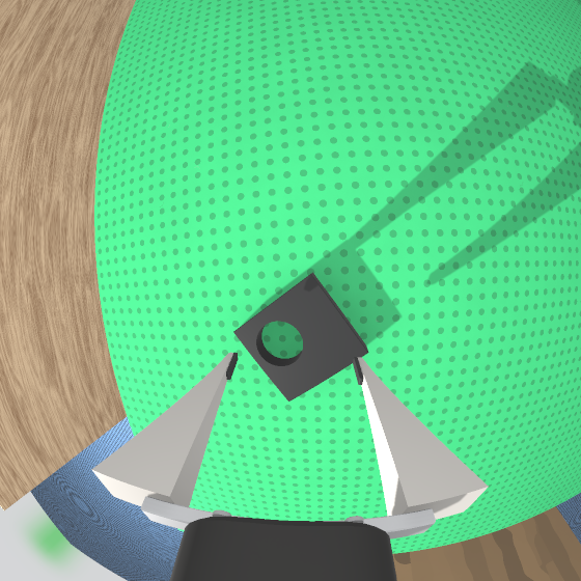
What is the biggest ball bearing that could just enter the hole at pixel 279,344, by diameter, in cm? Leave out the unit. 3.1
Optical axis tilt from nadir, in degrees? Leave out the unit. 12
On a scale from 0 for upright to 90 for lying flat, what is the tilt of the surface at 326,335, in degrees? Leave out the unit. 90
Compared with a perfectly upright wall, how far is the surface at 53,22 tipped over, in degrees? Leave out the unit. 0
